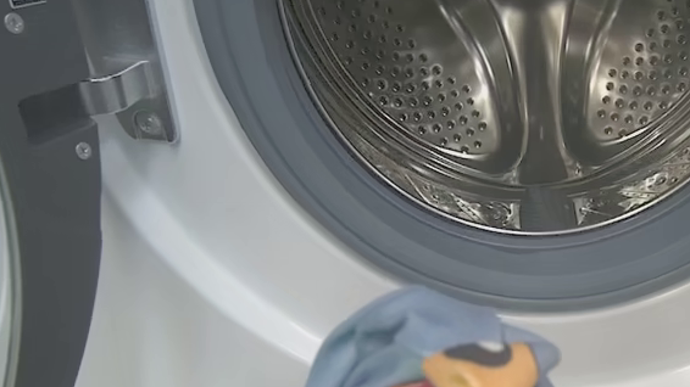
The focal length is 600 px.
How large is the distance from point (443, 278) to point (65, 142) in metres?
0.20

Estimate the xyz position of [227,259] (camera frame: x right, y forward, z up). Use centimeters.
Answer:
(-6.8, 38.0, -4.1)

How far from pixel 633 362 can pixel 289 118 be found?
25.2cm

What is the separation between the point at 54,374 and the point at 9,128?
0.372 feet

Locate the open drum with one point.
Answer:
(534,56)

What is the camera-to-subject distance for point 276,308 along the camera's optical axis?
0.39 m

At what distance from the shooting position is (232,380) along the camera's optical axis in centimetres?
40.2

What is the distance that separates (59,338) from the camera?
300mm

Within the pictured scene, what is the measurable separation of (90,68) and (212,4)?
0.06 metres

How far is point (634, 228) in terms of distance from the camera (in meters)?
0.36

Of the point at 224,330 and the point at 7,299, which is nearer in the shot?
the point at 7,299

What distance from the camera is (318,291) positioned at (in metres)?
0.38

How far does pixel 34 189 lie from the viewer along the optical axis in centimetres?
27.9

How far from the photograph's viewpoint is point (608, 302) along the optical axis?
334mm

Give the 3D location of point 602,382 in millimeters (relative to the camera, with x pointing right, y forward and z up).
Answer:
(163, 353, -122)

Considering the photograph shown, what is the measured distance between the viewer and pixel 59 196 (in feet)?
0.95
